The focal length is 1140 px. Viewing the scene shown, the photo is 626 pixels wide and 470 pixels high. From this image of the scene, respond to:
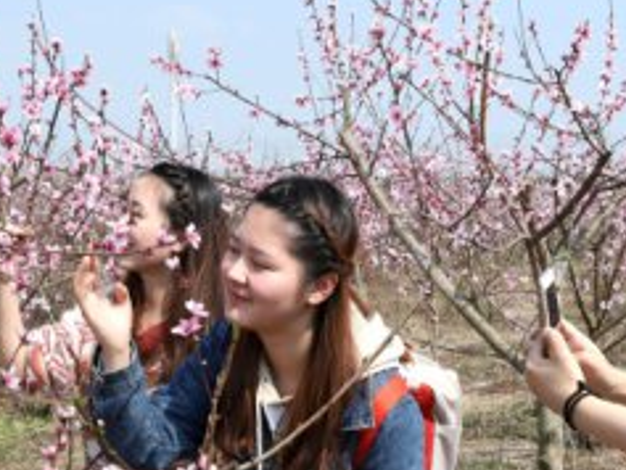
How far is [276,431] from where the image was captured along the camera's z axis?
2.01 meters

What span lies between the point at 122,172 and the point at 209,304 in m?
1.74

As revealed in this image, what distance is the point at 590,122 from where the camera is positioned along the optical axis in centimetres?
339

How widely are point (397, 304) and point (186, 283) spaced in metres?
5.94

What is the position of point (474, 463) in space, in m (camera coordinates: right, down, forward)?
(0.85, 1.21, 5.94)

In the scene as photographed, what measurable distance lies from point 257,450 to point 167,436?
18cm

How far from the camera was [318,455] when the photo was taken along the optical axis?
6.41ft

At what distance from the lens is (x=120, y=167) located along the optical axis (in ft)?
13.6

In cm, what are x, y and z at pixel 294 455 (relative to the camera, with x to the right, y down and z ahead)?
(-3, 39, 199)

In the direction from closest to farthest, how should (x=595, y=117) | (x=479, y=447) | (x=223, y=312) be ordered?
1. (x=223, y=312)
2. (x=595, y=117)
3. (x=479, y=447)

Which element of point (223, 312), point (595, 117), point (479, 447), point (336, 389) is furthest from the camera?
point (479, 447)

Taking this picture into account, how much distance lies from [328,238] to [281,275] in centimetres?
10

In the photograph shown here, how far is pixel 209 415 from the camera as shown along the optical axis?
2.07 m

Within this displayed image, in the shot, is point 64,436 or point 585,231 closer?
point 64,436

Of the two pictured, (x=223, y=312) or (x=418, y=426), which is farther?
(x=223, y=312)

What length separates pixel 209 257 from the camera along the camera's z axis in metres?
2.43

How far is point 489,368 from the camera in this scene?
28.3ft

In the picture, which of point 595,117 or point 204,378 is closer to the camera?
point 204,378

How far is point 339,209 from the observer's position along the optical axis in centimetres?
202

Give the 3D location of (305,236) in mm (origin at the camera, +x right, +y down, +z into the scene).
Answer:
(-13, 4, 1945)

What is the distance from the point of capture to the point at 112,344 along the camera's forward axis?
1.98 metres

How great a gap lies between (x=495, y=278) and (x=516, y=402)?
2934 millimetres
